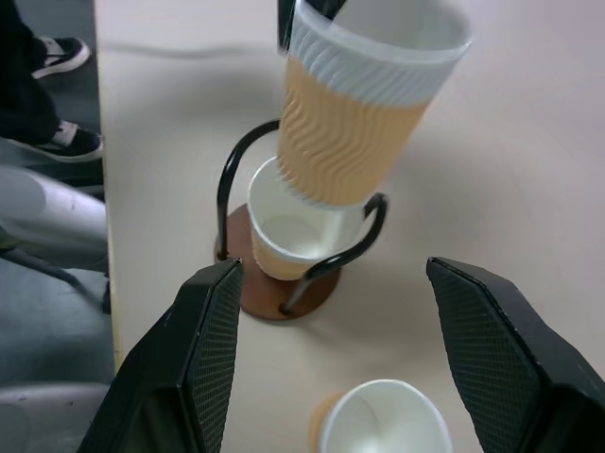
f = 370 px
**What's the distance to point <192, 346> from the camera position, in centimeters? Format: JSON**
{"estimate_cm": 6.4}

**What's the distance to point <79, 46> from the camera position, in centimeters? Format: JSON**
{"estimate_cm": 109.8}

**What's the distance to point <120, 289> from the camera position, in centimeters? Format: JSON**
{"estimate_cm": 27.8}

